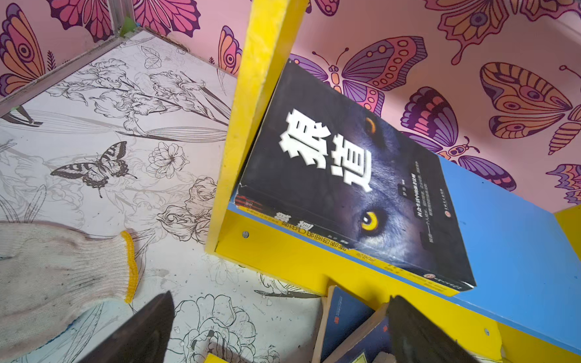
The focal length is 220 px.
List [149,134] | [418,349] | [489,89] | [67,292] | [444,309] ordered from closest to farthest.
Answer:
[418,349], [67,292], [149,134], [444,309], [489,89]

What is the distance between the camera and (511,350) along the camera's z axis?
0.371m

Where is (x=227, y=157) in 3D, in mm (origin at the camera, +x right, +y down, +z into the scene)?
(-40, -14, 137)

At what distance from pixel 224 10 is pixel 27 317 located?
1.698 feet

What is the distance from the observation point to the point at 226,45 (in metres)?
0.489

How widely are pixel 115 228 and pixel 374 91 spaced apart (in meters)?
0.518

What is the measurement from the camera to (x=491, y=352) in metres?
0.366

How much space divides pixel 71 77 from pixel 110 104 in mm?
77

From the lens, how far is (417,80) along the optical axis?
1.503 feet

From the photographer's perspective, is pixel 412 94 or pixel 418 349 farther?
pixel 412 94

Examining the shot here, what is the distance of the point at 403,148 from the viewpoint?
0.253 meters

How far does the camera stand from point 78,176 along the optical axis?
0.276 m

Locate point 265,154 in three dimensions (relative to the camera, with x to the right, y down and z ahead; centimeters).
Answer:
(-1.9, -1.9, 16.0)

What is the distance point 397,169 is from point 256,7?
7.95 inches

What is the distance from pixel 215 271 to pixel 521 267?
0.376 m

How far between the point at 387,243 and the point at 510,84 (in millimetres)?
470

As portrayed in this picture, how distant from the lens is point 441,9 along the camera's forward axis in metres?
0.376

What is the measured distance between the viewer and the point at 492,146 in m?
0.521

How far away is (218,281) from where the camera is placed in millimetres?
277

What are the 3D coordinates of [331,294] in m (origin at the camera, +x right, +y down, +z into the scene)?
(0.053, 0.139, 0.291)

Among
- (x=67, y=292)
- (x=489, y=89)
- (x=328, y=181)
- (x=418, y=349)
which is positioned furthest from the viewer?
(x=489, y=89)

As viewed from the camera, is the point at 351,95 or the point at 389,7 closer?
the point at 389,7
